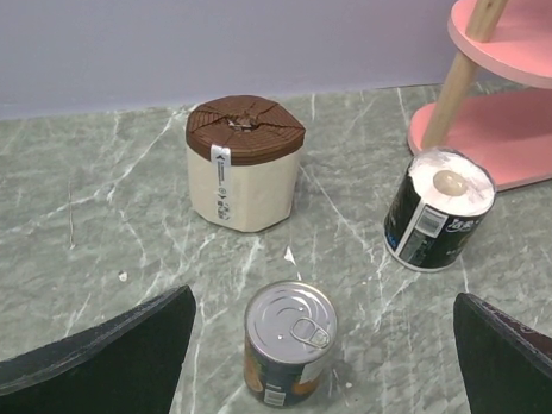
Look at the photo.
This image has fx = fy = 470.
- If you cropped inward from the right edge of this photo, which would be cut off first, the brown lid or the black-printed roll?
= the black-printed roll
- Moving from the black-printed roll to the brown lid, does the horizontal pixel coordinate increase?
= no
